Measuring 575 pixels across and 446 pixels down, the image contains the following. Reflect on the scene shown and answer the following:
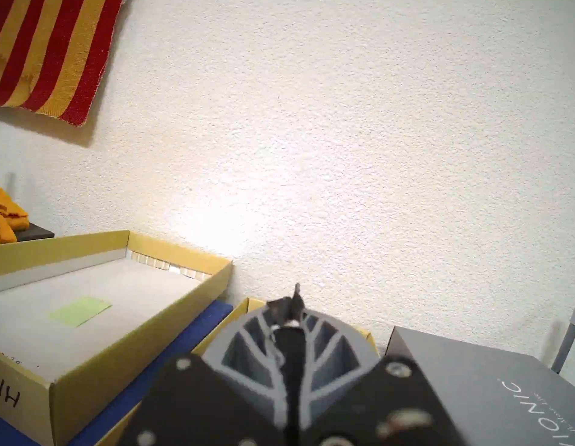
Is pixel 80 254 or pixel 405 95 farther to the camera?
pixel 405 95

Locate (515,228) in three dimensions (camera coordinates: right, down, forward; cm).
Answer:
(27.8, 0.6, 32.9)

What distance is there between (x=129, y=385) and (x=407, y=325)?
1.038 ft

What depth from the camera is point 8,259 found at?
198mm

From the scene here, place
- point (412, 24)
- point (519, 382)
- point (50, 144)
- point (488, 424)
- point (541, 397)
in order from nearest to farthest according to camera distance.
point (488, 424)
point (541, 397)
point (519, 382)
point (412, 24)
point (50, 144)

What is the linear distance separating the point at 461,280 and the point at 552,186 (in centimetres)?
16.6

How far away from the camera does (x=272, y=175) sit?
36.1 cm

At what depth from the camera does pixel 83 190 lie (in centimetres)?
40.0

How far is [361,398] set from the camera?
2.49 inches

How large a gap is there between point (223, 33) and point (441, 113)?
0.937ft

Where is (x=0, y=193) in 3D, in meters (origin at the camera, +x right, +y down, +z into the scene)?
(-0.369, -0.039, 0.318)

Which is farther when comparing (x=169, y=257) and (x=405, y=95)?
(x=169, y=257)

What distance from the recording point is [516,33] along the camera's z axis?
0.996ft

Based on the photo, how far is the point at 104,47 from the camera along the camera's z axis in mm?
364

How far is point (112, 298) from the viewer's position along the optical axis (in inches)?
9.73

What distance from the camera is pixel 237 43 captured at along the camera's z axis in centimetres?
35.2

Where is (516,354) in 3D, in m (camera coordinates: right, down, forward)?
(0.257, 0.147, 0.289)

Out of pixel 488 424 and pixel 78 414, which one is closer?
pixel 78 414

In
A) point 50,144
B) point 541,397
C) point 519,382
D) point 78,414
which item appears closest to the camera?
point 78,414

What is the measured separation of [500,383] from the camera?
0.22m

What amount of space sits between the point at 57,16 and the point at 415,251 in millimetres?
627

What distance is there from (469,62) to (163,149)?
39.6cm

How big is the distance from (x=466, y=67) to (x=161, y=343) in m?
0.42
